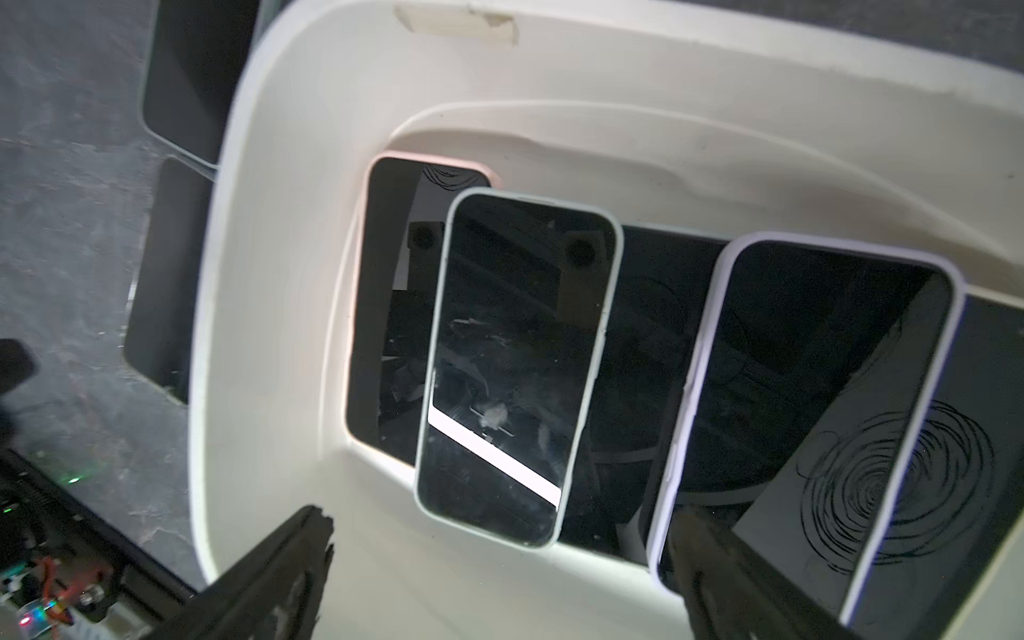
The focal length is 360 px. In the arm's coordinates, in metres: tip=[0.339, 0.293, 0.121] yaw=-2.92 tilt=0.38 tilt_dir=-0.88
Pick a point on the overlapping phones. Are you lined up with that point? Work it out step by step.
Overlapping phones: pixel (515, 360)
Spot straight below the gripper: (530, 421)
Offset right in the image ≈ -0.007 m
Offset up in the image ≈ 0.025 m
Image right, in the arm's axes = (cos(yaw), sin(yaw)) = (cos(-2.92), sin(-2.92)) = (-0.976, -0.220)
Image up, in the arm's axes = (-sin(yaw), cos(yaw)) = (0.220, -0.976)
Move = offset right × image right + offset up × image up = -0.007 × (-0.976, -0.220) + 0.025 × (0.220, -0.976) = (0.012, -0.023) m
New position = tip + move = (0.339, 0.293) + (0.012, -0.023) = (0.351, 0.270) m
Distance to move = √(0.012² + (-0.023)²) = 0.026 m
Lined up (within 0.02 m)? 0.026 ≥ 0.02, so no
